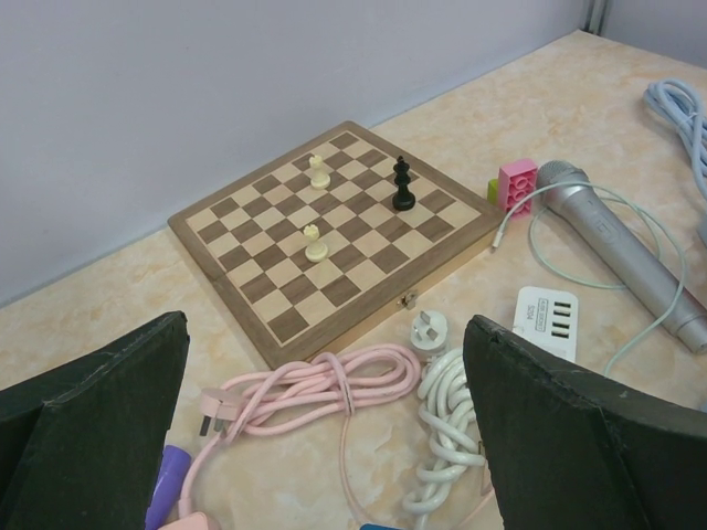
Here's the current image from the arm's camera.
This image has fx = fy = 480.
Seen from the camera, is the motion right or left when the hand shifts sideways from where the white plug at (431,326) is to where the white power strip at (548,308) is?

right

Would recording the width of the white plug in place of the width of the chessboard at (304,304) overestimate or underestimate the true width of the chessboard at (304,304)?

underestimate

To place a cup beside the white power strip on the side away from the white plug, should it go right or left of the white power strip in the image?

right

If the camera can't move and both are equally far away, which of the white plug or the chessboard at (304,304) would need a more wide-angle setting to fill the picture?

the chessboard

